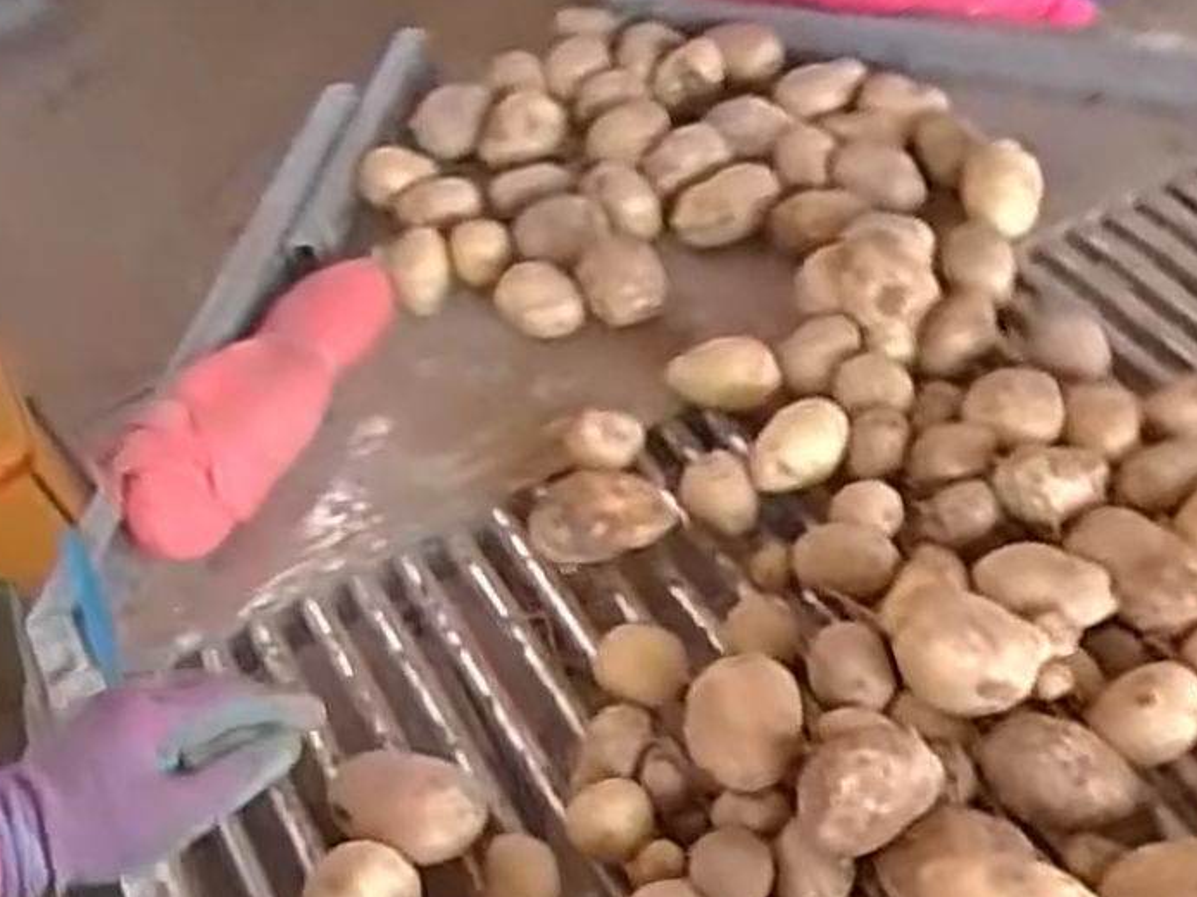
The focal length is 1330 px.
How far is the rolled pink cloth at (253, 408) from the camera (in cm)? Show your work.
Edges: (372, 258), (139, 548)
True size: about 25.1 cm
Apparent size = sqrt((372 - 139)^2 + (548 - 258)^2) = 372 px
Depth = focal length * true size / apparent size = 1330 * 25.1 / 372 = 89.7 cm
